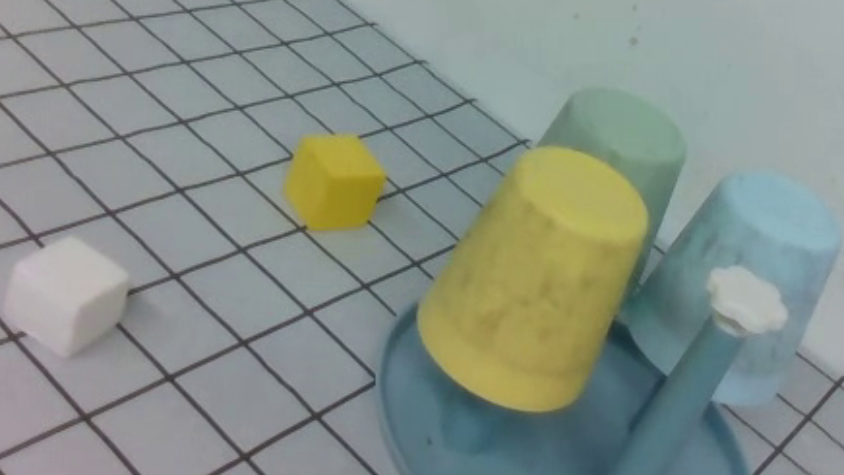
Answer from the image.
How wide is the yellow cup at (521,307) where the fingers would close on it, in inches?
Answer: 2.2 inches
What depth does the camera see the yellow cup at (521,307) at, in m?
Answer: 0.373 meters
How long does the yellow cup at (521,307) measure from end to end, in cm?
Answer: 8.6 centimeters
